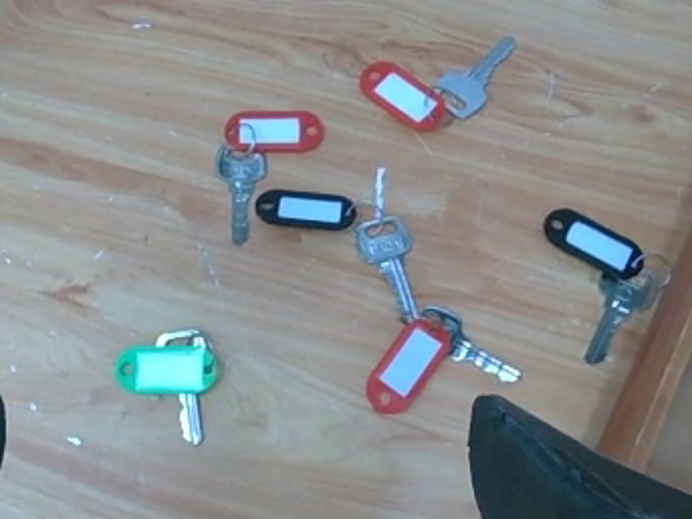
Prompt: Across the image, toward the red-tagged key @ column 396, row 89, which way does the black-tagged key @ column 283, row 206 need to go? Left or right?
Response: right

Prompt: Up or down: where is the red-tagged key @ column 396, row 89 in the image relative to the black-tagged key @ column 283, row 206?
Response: up

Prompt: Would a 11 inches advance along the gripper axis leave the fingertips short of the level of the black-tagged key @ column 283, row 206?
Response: no

